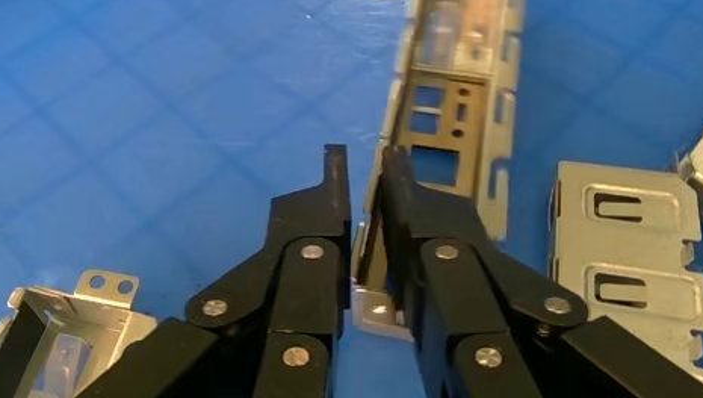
does the spot at (162, 215) exceed 50 cm in distance from the camera
[A] No [B] Yes
[A]
What is the distance between the spot at (362, 79) and the spot at (286, 115), measured point to point?
[A] 1.5 cm [B] 5.7 cm [C] 2.9 cm
[C]
Looking at this photo, what's the depth of the spot at (422, 285)?
[A] 7.6 cm [B] 11.9 cm
[B]
please estimate depth for the spot at (286, 115)
[A] 80.5 cm [B] 21.1 cm [C] 33.0 cm [D] 51.6 cm
[B]
Camera-to-spot at (55, 323) range?
[A] 15.8 cm [B] 5.5 cm [C] 3.2 cm [D] 9.3 cm
[A]
does the spot at (64, 235) exceed 35 cm in distance from the camera
[A] No [B] Yes
[A]
Please give distance of the spot at (328, 329) from the spot at (422, 285).
[A] 2.6 cm [B] 4.3 cm
[A]
